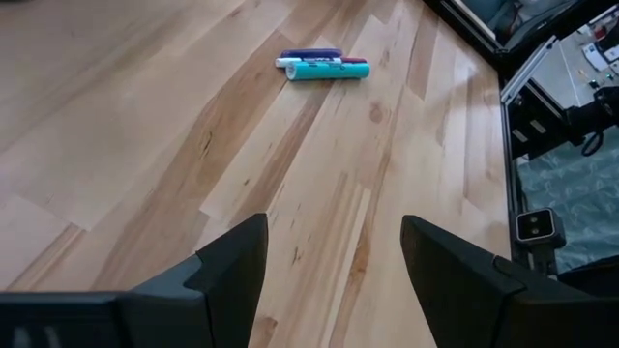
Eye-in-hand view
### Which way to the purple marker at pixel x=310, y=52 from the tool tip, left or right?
Left.

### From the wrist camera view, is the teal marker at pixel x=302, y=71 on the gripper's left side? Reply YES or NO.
YES.

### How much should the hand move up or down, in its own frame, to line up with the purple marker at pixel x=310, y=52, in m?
Up by 0.067 m.

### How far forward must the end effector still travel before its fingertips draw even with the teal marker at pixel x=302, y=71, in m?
0.248 m.

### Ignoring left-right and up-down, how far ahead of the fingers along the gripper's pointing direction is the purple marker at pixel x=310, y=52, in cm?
28.1 cm.

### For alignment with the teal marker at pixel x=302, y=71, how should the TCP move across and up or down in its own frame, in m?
Left by 0.020 m, then up by 0.048 m.

